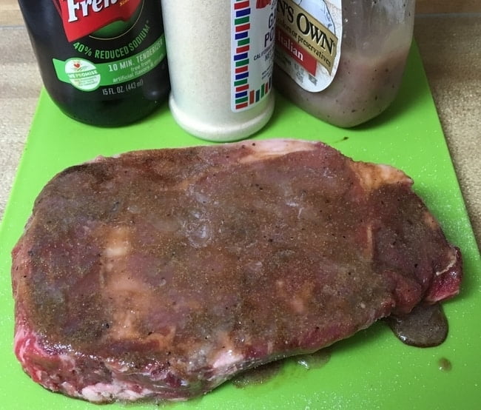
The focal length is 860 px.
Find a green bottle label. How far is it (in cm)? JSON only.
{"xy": [110, 69], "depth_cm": 47.7}
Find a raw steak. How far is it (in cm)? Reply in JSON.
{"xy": [216, 266], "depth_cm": 41.9}
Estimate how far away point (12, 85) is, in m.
0.565
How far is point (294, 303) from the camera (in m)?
0.412
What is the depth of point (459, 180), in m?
0.509
